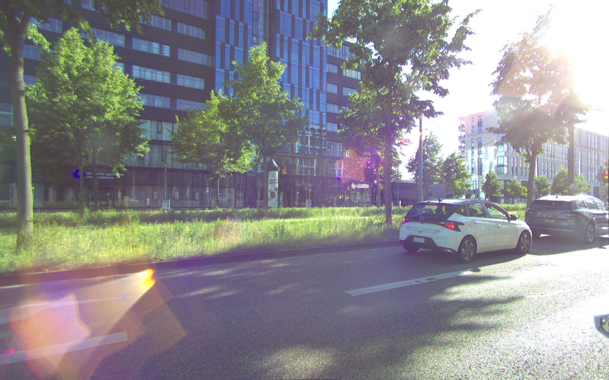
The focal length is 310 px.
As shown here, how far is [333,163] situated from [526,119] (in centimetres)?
4508

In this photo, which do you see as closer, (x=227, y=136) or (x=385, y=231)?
(x=385, y=231)

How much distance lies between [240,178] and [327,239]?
38.4 m

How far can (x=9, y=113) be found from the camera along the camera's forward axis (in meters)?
5.97

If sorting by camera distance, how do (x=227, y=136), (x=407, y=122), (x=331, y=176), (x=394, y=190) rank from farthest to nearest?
(x=331, y=176), (x=394, y=190), (x=227, y=136), (x=407, y=122)

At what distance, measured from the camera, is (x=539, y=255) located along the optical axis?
26.3ft

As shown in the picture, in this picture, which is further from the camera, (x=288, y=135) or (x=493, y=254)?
(x=288, y=135)

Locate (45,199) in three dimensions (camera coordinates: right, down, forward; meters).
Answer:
(-29.08, 0.79, 34.69)

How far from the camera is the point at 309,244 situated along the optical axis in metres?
8.11

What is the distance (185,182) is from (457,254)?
4026cm

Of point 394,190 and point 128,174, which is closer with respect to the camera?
point 128,174

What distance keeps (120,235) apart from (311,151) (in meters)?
42.4

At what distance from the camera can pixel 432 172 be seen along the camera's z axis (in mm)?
45330

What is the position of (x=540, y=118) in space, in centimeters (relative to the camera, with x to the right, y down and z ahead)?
(1091, -331, 1455)

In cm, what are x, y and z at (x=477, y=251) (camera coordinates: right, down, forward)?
(448, 151, 819)

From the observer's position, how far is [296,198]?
51.0 m

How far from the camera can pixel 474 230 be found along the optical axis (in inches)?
293

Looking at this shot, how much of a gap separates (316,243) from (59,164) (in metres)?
25.2

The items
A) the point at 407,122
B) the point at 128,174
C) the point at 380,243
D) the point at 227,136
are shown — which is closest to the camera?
the point at 380,243

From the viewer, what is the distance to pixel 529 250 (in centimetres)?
864

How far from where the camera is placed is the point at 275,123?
66.9 feet

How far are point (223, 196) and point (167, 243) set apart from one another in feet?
130

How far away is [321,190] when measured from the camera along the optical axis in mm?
53030
